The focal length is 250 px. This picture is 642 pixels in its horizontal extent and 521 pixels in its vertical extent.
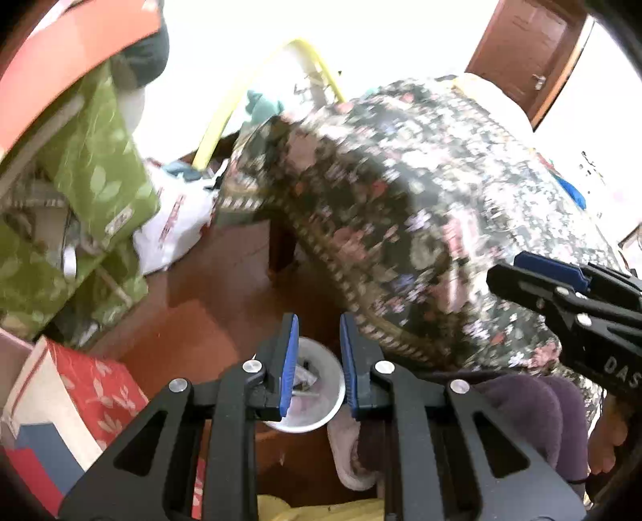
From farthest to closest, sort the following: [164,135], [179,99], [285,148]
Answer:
[164,135]
[179,99]
[285,148]

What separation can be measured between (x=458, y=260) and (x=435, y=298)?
60mm

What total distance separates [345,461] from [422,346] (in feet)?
1.015

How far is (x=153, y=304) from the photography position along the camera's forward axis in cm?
58.7

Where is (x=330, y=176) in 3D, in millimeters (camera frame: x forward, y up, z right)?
(303, 105, 11)

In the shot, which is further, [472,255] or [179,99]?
[179,99]

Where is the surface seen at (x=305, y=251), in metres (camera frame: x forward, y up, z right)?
(0.409, 0.012, -0.026)

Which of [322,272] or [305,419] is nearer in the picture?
[322,272]

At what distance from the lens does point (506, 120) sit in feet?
1.648

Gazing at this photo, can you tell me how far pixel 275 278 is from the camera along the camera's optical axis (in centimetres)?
71.5

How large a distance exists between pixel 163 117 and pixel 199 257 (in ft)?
1.629

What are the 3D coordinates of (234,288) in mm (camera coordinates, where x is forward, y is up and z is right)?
(671, -86, -249)

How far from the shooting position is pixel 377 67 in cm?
113.5

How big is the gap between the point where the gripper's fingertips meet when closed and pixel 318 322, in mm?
563

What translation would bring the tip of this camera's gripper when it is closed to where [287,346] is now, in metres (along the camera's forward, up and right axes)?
(-0.037, 0.000, -0.013)

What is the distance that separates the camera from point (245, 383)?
0.068m

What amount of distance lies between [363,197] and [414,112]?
0.245 metres

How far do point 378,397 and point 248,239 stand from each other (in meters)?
0.743

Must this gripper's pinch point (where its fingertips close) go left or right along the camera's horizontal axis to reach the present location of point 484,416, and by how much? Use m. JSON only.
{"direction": "right", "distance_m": 0.048}

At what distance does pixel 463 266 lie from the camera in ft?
0.831

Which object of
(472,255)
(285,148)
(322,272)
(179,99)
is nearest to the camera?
(472,255)

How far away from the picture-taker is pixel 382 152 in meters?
0.276

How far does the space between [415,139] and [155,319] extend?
0.752 metres

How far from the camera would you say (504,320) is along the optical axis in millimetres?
254

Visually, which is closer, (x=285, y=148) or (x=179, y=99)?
(x=285, y=148)

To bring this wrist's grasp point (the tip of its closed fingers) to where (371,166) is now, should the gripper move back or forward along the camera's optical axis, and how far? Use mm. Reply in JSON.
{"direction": "forward", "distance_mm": 136}

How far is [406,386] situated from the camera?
6.8cm
